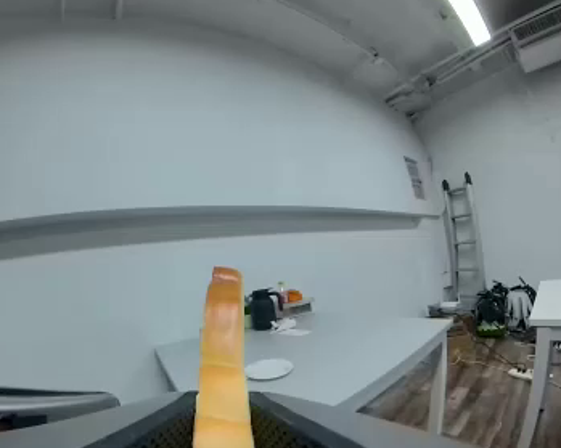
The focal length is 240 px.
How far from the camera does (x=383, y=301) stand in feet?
7.112

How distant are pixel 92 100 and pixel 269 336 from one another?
156.5 centimetres

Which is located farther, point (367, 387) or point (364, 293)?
point (364, 293)

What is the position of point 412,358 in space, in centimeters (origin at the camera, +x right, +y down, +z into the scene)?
(41.1, 37.9, 63.8)

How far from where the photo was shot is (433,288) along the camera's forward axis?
284.7 centimetres

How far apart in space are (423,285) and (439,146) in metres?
1.856

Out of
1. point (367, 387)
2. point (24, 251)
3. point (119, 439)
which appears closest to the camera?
point (119, 439)

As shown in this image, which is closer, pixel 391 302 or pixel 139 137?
pixel 139 137

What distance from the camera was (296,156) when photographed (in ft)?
5.771

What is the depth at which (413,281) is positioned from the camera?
8.444 ft

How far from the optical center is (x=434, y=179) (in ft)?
10.617

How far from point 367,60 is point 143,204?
256.2 centimetres

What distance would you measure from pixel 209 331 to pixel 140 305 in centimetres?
120.8

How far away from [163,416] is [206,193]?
1.291 meters

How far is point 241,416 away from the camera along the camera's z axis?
3.11 inches

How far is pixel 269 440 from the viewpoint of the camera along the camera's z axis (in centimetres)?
7.2

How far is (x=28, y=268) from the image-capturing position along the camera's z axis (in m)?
0.767

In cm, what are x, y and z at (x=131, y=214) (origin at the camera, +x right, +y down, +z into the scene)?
(-74.7, -7.1, 108.6)

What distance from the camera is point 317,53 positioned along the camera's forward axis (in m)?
2.247

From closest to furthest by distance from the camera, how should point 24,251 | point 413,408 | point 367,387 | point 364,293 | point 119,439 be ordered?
1. point 119,439
2. point 367,387
3. point 24,251
4. point 413,408
5. point 364,293

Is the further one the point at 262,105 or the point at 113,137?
the point at 262,105

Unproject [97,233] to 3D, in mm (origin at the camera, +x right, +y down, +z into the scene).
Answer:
(-924, 20, 1019)

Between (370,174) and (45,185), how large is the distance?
2.400m
